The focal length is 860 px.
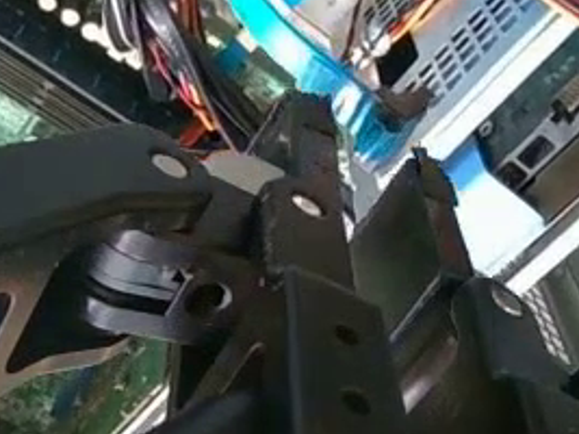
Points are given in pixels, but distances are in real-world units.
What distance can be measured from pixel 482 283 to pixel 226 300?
0.128ft

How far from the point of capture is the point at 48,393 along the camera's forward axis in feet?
1.390

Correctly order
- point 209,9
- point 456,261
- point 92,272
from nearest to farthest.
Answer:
point 92,272 < point 456,261 < point 209,9

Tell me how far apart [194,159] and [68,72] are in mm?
204

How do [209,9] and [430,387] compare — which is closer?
[430,387]

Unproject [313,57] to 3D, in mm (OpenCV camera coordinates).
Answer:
(5, -31, 168)

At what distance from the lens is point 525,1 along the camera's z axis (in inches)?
8.34

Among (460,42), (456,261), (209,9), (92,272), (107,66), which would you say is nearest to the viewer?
(92,272)

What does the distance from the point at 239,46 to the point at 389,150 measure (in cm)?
13.5

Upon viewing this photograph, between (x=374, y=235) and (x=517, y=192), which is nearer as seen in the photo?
(x=374, y=235)

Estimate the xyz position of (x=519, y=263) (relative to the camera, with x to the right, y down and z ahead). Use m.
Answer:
(0.058, 0.012, 0.216)

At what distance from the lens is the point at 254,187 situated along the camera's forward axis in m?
0.121

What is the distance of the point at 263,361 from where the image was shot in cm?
9.1

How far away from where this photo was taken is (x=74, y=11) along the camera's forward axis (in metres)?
0.309

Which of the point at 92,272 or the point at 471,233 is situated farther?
the point at 471,233

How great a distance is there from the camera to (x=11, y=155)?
0.322 feet

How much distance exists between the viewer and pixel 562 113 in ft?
0.638

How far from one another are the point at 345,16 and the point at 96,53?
0.094m

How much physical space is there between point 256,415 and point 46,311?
0.105ft

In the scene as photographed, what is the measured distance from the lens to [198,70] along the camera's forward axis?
267 millimetres

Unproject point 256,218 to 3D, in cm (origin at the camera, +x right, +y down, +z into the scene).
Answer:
(-0.4, 0.0, 11.5)

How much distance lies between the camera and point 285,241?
11.0cm
